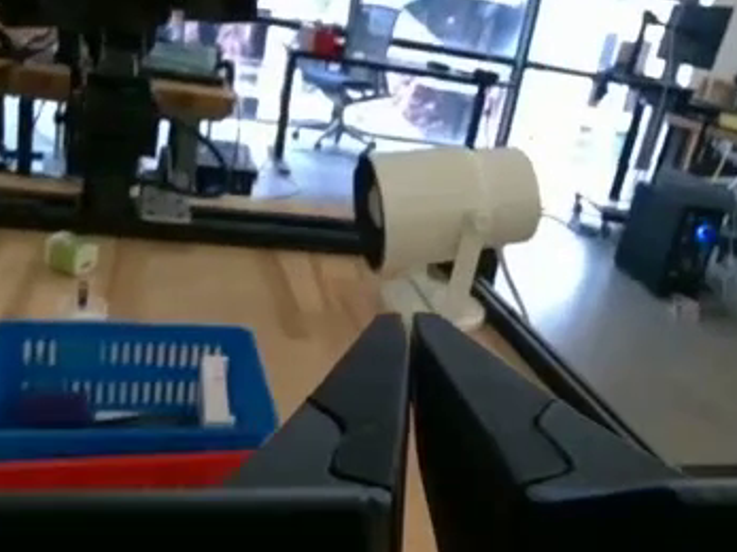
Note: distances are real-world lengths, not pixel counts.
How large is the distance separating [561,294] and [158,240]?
2.664 metres

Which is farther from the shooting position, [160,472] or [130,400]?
[130,400]

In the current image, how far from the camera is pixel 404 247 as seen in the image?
23.41 inches

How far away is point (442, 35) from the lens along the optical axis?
4.261 m

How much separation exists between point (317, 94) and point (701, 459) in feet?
9.522

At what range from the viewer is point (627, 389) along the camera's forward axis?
2.418 m

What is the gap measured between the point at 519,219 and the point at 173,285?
31.4 centimetres

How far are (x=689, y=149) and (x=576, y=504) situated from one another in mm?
3890

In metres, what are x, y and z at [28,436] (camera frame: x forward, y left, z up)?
(0.317, 0.155, -0.073)

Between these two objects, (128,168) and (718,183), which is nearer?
(128,168)

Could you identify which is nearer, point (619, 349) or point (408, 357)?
point (408, 357)

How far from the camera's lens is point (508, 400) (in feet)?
0.250

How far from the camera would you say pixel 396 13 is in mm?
4167

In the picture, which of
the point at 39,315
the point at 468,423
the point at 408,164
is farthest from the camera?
the point at 408,164

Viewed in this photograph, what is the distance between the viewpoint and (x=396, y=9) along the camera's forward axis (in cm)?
415.7

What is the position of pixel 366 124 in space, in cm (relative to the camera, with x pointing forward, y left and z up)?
(424.8, 1.3, 94.2)

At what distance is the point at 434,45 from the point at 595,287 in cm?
191.0

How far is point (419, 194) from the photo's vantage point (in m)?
0.587

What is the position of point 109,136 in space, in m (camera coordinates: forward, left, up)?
(0.662, 0.252, 0.136)

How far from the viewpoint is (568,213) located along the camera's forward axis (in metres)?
3.944

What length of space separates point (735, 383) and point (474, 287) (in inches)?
91.45

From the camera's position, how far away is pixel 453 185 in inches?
23.42

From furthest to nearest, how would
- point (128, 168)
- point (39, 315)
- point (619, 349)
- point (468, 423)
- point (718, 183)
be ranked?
1. point (718, 183)
2. point (619, 349)
3. point (128, 168)
4. point (39, 315)
5. point (468, 423)
